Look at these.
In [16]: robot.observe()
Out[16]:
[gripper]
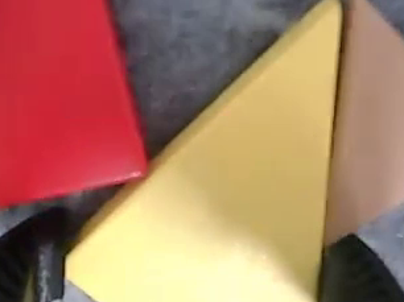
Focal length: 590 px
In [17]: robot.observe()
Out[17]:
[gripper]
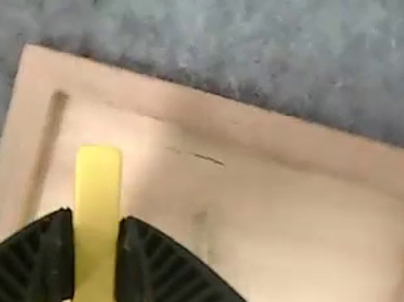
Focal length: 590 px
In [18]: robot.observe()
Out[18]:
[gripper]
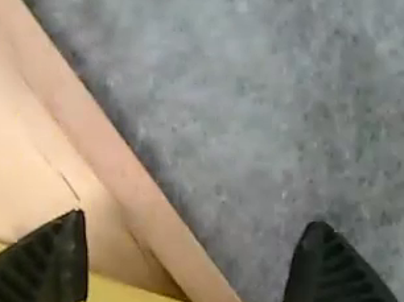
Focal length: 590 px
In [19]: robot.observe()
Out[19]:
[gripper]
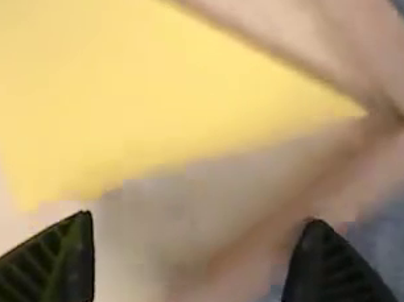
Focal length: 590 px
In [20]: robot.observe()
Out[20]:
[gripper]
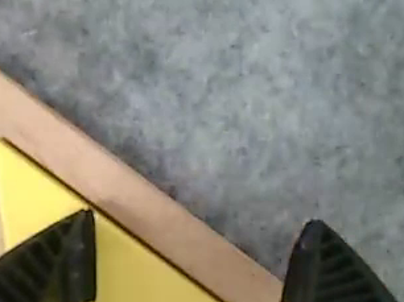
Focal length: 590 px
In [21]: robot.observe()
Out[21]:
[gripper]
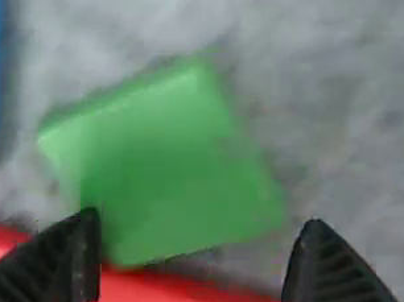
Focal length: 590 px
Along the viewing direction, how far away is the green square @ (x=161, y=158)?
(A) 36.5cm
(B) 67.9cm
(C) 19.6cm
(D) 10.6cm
D
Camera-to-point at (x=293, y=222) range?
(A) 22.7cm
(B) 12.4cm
B
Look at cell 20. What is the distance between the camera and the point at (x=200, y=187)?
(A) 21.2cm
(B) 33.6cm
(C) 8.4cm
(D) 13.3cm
D
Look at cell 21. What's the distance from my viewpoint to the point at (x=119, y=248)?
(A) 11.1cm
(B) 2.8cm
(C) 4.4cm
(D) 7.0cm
A
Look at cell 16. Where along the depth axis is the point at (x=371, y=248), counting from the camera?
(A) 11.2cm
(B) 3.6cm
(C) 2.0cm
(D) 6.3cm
A
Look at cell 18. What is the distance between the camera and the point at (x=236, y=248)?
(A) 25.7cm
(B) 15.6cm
B
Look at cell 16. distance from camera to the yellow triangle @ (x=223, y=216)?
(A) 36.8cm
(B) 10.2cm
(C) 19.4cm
B
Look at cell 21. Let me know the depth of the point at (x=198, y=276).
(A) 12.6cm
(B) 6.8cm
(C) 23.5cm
A
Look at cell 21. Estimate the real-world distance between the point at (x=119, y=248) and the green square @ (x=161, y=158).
2.0cm.
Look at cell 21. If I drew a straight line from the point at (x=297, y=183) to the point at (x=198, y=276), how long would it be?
2.8cm.
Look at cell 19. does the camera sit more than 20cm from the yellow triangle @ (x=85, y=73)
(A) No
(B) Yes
A
